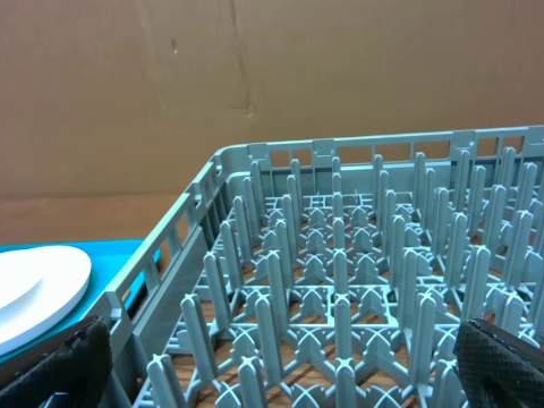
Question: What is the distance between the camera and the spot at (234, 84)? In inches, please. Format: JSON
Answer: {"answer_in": 23}

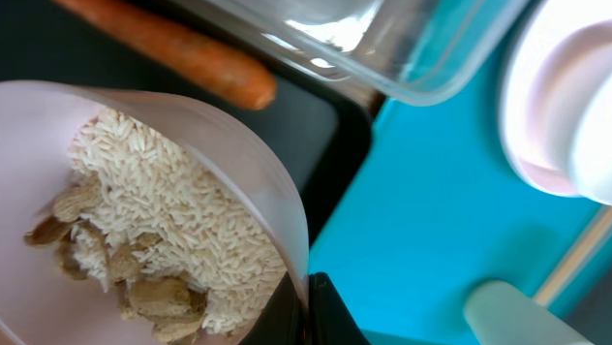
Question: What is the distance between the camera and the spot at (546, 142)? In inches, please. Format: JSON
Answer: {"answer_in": 9}

